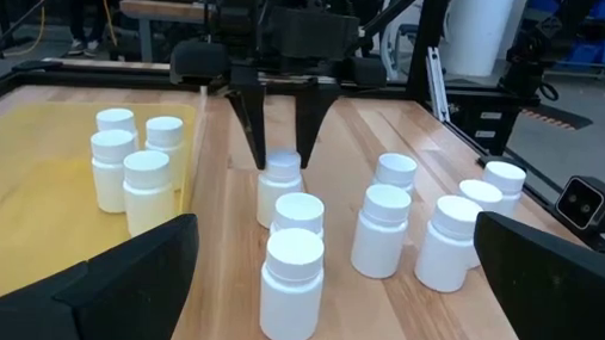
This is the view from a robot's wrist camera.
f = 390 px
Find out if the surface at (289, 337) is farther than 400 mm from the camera no
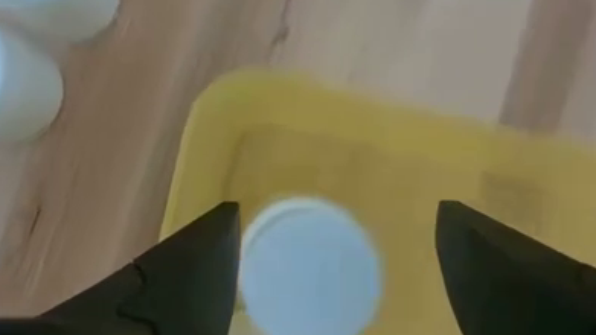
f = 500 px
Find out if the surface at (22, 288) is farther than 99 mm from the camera yes
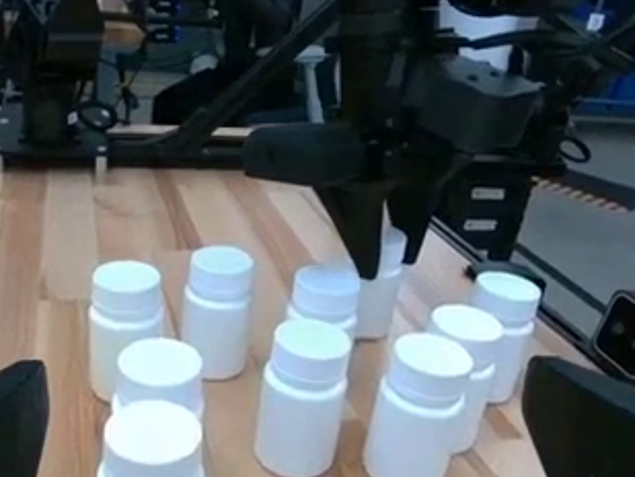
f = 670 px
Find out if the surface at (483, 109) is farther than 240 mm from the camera yes
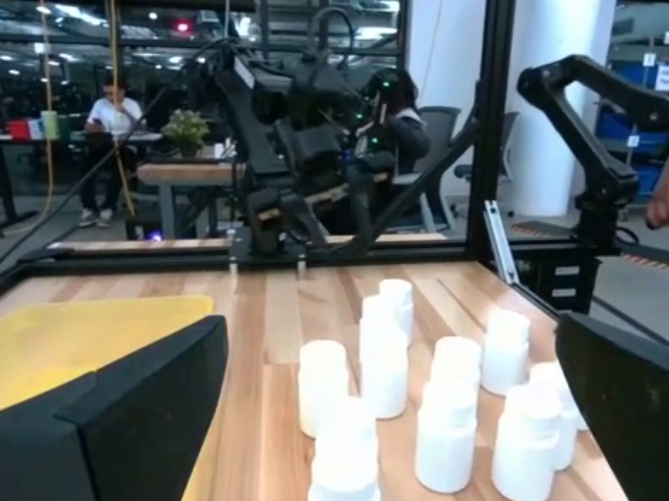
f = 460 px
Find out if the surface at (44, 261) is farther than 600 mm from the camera yes
